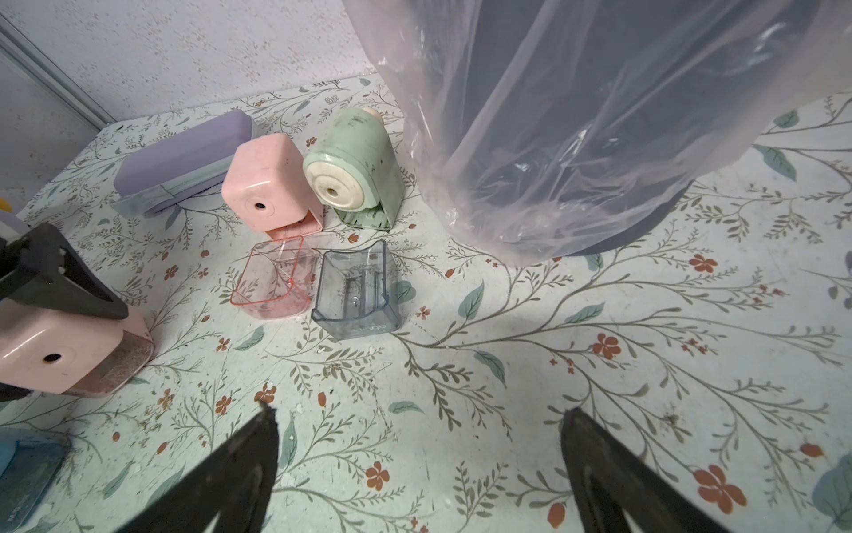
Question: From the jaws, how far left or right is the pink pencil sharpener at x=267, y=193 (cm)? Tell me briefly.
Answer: That's 12.9 centimeters left.

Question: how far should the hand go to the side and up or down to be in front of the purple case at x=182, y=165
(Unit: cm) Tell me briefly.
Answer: Translate 29.5 centimeters left and 2.4 centimeters up.

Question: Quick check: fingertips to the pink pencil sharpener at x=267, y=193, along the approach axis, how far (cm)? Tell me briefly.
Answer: Around 17.9 centimeters forward.

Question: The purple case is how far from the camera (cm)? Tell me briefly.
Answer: About 36.1 centimeters.

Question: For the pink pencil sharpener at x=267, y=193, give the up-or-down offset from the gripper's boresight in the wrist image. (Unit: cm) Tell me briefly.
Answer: That's 2.5 centimeters up, gripper frame.

